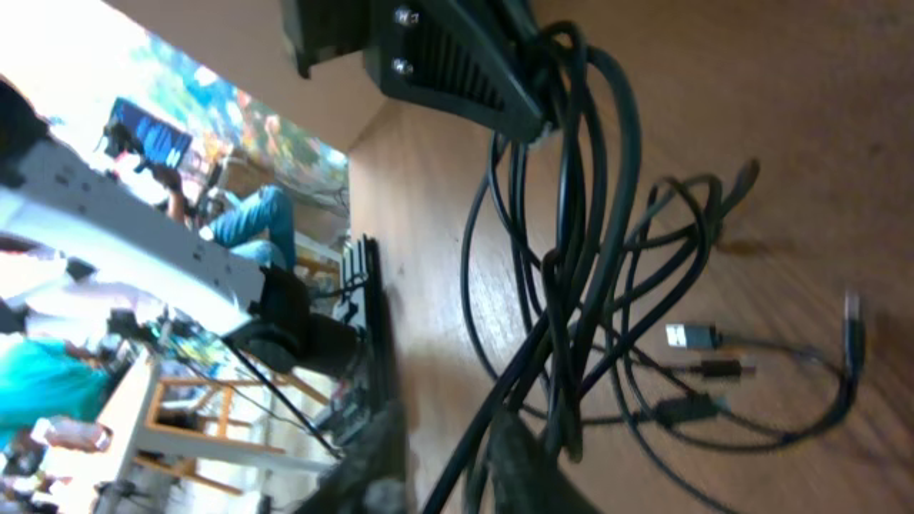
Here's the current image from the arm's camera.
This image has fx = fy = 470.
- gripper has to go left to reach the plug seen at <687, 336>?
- No
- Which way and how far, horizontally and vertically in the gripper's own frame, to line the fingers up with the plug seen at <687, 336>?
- 14.5 centimetres right, 9.4 centimetres down
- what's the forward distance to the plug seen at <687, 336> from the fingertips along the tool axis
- 16.9 centimetres
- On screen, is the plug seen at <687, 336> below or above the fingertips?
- Above
